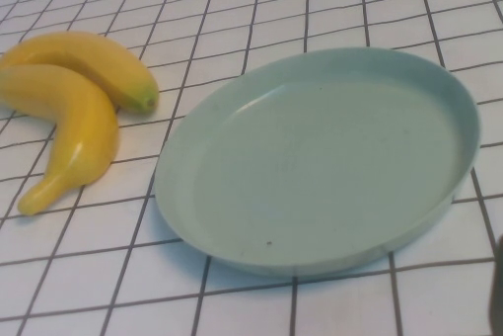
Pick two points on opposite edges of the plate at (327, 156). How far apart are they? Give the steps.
True size ≈ 18.0 cm
Edge pixels: (159, 205), (478, 120)
Size in the image = √((478 - 159)² + (205 - 120)²) = 330 px
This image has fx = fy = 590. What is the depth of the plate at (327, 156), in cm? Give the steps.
Depth = focal length × true size / size in the image = 590 × 18.0 / 330 = 32.2 cm
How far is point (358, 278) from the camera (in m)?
0.277
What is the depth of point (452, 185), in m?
0.302
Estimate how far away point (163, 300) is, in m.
0.292
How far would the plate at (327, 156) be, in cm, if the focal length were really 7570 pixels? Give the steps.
Depth = focal length × true size / size in the image = 7570 × 18.0 / 330 = 412.9 cm
